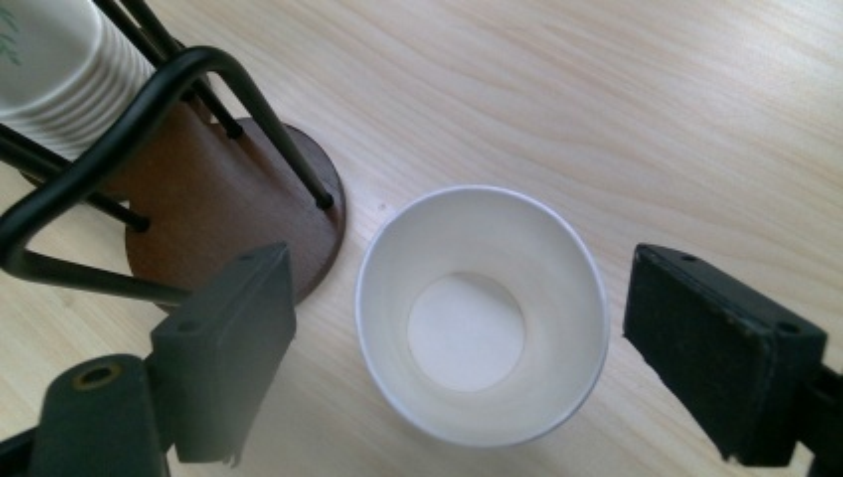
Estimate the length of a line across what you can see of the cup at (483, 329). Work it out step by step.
Real span ≈ 7.3 cm
Endpoints: (459, 188), (504, 444)
Span in the image = √((504 - 459)² + (444 - 188)²) = 260 px
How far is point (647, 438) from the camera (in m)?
0.18
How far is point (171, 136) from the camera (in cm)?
22.2
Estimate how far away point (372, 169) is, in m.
0.22
